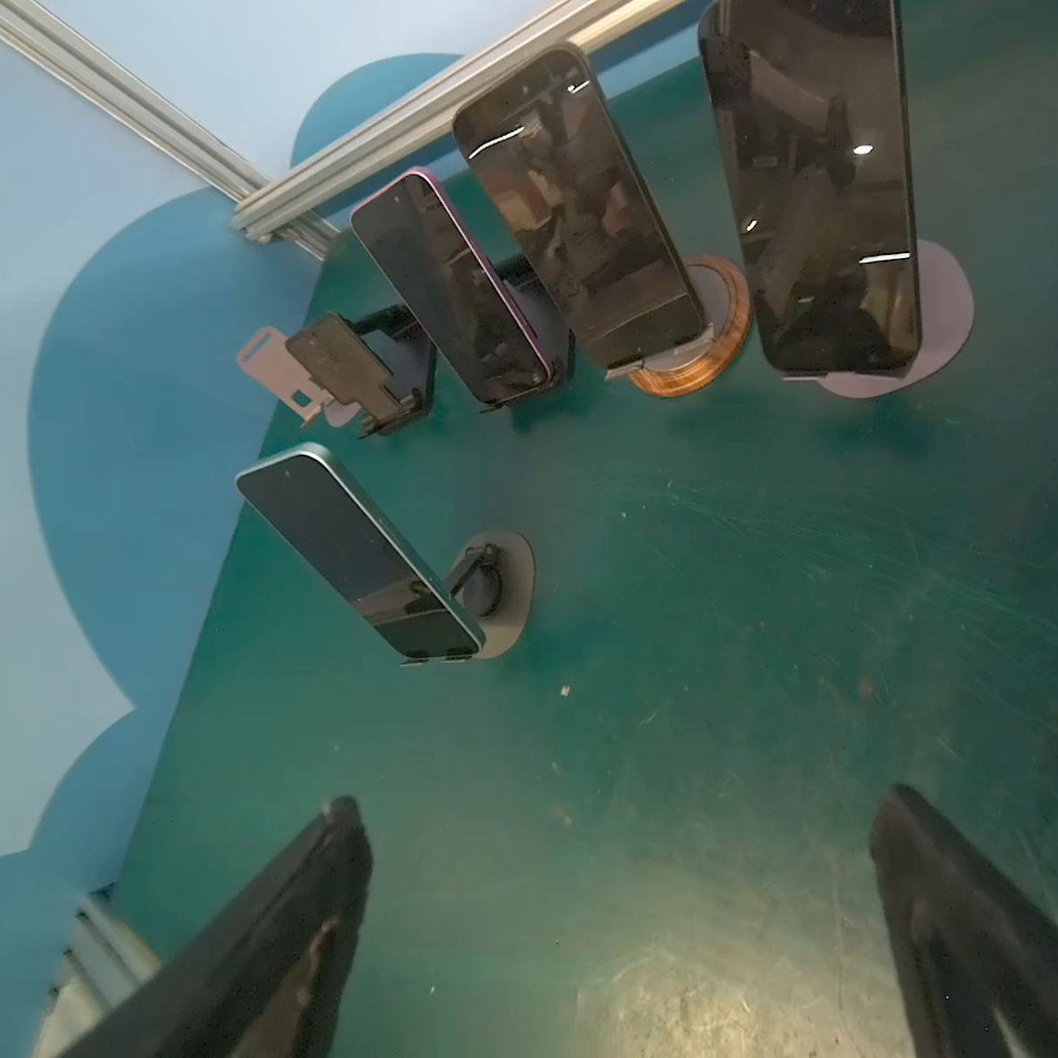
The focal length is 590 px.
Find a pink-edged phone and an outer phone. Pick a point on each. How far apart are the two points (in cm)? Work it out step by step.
Pink-edged phone: pixel (406, 226), depth ≈ 36.4 cm
Outer phone: pixel (542, 145), depth ≈ 27.4 cm
Gap in the image plane ≈ 9.3 cm
Depth gap = 36.4 − 27.4 = 9.0 cm
Distance = √(gap in the image plane² + depth gap²) = √(9.3² + 9.0²) = 12.9 cm
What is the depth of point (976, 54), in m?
0.330
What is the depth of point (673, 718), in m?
0.307
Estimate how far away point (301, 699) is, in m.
0.493
